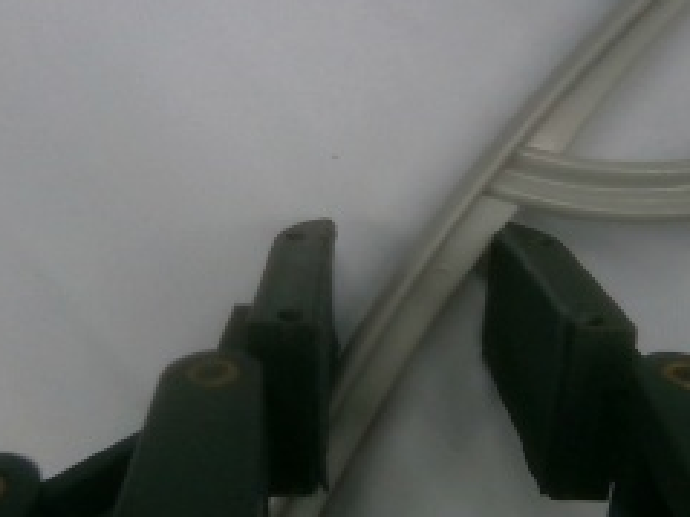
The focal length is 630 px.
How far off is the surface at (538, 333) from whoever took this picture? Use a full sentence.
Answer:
From the lens, the surface at (538, 333) is about 7.4 centimeters away.
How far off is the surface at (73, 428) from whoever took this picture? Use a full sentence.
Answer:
From the lens, the surface at (73, 428) is about 11.4 centimeters away.
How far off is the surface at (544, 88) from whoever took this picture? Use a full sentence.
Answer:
From the lens, the surface at (544, 88) is about 8.5 centimeters away.
